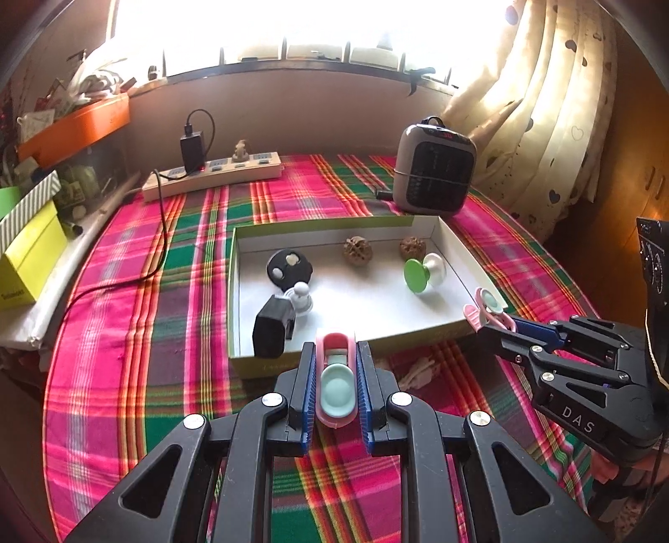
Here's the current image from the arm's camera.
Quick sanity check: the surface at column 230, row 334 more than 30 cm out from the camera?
no
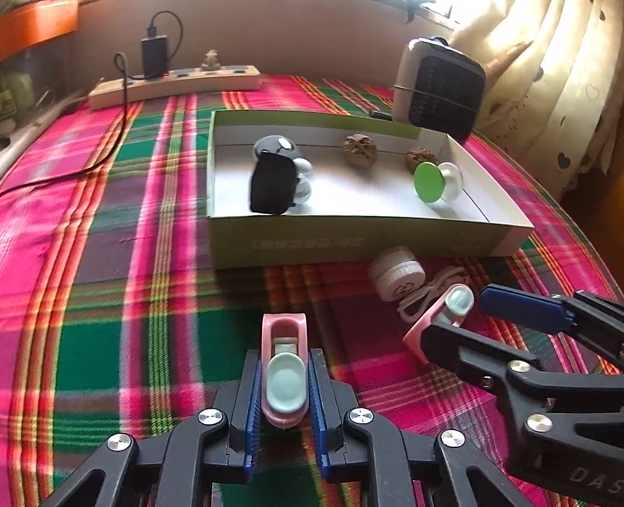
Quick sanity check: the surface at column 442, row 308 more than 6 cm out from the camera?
yes
